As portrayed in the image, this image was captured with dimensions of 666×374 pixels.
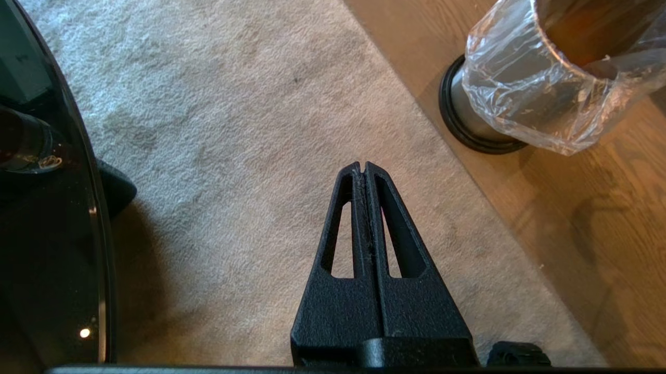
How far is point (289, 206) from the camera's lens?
27.13 inches

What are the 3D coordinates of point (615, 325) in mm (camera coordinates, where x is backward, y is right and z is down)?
(-678, 564, 259)

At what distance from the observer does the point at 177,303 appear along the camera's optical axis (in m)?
0.665

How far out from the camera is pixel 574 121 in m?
0.407

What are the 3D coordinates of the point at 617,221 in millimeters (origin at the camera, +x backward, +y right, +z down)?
(-701, 590, 52)

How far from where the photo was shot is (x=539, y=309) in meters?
0.677

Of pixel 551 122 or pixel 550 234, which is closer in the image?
pixel 551 122

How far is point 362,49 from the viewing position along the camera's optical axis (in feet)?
2.394

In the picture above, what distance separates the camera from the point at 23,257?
0.788 feet

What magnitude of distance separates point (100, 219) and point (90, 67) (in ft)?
2.140

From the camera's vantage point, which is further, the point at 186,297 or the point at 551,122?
the point at 186,297

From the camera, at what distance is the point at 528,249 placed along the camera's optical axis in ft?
2.266

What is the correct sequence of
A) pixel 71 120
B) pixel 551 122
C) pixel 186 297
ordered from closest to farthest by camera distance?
pixel 71 120, pixel 551 122, pixel 186 297

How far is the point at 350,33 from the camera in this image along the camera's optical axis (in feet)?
2.405

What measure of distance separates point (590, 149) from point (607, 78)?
376 millimetres

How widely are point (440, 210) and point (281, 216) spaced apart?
324 mm

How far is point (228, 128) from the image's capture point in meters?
0.703

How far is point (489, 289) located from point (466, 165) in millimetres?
254

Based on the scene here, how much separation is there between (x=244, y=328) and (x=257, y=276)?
10.2 centimetres

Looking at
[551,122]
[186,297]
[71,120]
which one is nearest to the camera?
[71,120]

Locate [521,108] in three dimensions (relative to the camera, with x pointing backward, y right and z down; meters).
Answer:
(-0.431, 0.239, -0.113)

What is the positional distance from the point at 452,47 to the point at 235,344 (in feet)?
2.529
